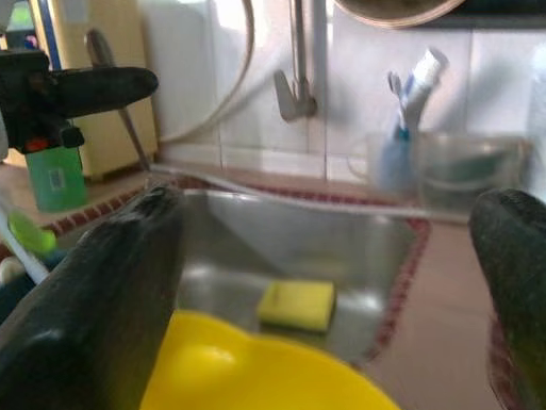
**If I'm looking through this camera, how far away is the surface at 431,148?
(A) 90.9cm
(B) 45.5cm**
(B)

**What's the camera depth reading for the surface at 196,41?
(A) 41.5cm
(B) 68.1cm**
(B)

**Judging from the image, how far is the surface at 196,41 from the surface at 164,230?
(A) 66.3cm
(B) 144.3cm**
(A)

